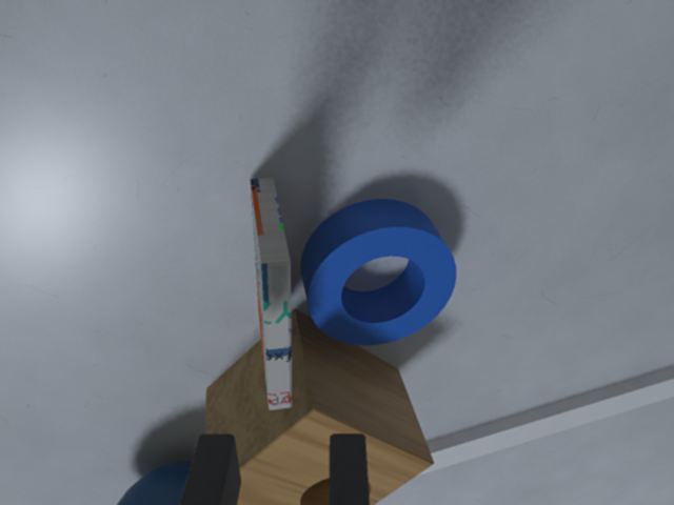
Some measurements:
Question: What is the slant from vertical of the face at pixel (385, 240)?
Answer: 90 degrees

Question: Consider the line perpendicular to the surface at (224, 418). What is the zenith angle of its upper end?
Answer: 90 degrees

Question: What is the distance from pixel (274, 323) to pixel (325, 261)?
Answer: 36 mm

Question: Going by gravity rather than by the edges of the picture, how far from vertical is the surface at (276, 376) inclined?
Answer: 90 degrees

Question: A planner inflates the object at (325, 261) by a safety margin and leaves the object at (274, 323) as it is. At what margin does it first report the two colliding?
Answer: 9 mm

